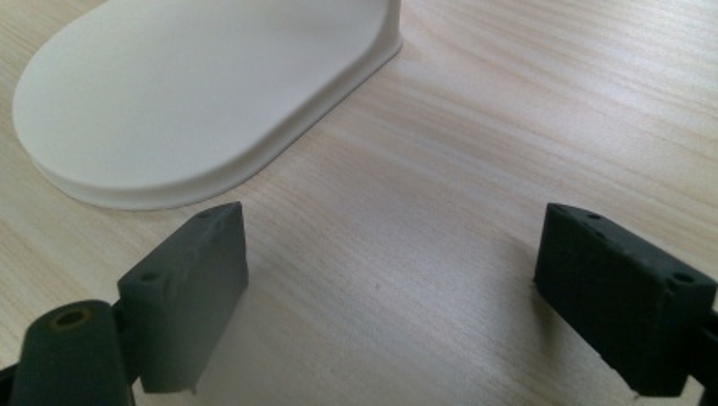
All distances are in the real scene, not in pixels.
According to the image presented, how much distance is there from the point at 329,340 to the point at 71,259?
0.258 ft

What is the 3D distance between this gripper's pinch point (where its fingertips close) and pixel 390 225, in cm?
0.3

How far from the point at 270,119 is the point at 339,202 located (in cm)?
3.5

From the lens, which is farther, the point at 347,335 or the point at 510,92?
the point at 510,92

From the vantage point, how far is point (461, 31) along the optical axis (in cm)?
15.1

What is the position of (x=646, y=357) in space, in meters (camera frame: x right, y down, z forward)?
(0.048, 0.026, 0.061)

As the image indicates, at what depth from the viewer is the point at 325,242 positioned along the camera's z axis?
4.23 inches

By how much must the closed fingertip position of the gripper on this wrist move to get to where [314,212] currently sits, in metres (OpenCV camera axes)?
(-0.022, -0.006, 0.000)

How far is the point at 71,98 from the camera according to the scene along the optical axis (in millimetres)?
123

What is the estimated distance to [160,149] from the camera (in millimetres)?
112

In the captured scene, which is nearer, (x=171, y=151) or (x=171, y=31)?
(x=171, y=151)

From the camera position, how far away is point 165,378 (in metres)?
0.06

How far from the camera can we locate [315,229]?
110 millimetres

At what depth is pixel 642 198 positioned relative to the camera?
11.3 cm

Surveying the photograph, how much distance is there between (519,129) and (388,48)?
5.7cm

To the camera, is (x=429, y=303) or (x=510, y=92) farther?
(x=510, y=92)

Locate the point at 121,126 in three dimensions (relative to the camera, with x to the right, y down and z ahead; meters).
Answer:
(-0.076, -0.025, 0.117)

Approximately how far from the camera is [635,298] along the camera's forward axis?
0.204 ft

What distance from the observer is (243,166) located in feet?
0.38

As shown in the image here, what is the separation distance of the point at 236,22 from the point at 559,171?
12.9 centimetres

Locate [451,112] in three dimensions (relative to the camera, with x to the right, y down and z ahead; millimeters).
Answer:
(33, -33, 131)

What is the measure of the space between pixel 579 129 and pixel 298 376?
12.0 cm

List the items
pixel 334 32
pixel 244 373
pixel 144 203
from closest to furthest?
pixel 244 373, pixel 144 203, pixel 334 32

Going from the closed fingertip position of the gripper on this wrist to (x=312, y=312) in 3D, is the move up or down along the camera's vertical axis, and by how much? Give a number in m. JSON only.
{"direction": "down", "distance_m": 0.021}

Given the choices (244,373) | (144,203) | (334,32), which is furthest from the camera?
(334,32)

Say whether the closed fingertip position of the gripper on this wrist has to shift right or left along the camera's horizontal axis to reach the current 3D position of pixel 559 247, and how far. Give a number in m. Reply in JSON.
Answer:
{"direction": "right", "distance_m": 0.036}
